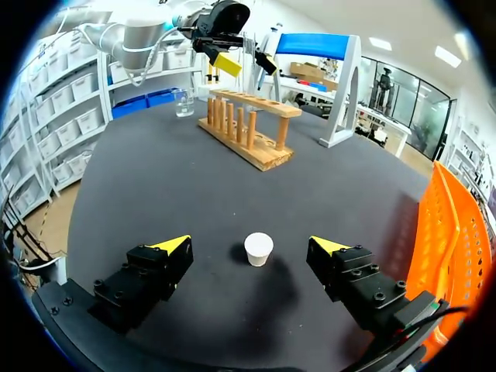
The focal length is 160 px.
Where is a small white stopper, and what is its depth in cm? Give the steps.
Position in the image: (258, 249)
Opposite edges: (246, 253), (273, 244)
Apparent span = √((273 − 246)² + (253 − 244)²) = 28 px
Actual span ≈ 2.1 cm
Distance from the camera = focal length × actual span ÷ apparent span = 160 × 2.1 ÷ 28 = 12.0 cm
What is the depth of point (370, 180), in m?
0.23
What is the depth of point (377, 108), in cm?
211.4
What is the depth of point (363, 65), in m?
3.50
